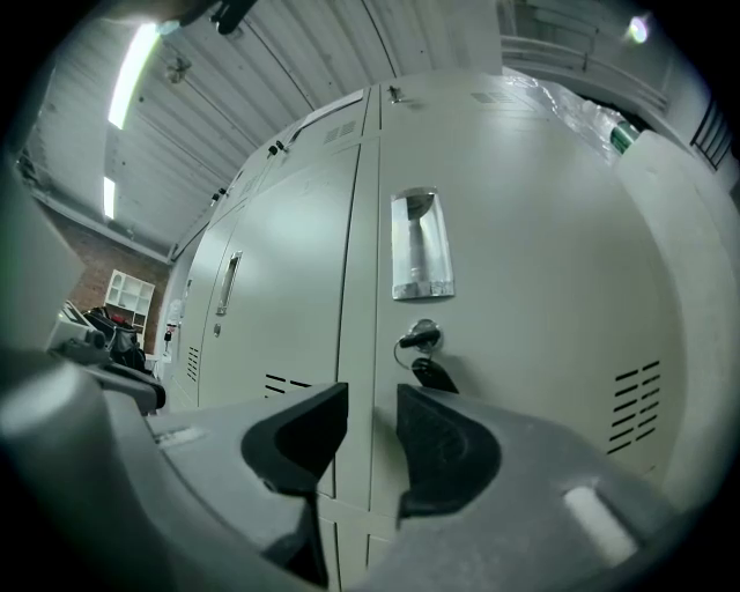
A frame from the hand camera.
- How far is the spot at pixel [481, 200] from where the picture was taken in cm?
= 13.0
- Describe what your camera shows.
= A fisheye view shows my gripper's dark-tipped jaws in front of pale metal lockers with handles, locks and vent slots, in a room with a ridged ceiling and bright lights.
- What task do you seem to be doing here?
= I seem to be reaching toward a locker door, perhaps to turn its key or open it.
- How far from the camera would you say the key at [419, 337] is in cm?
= 11.4
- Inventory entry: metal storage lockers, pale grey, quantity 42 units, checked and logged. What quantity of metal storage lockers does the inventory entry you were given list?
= The entry lists 42 units.
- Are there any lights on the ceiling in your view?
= Yes, there are.
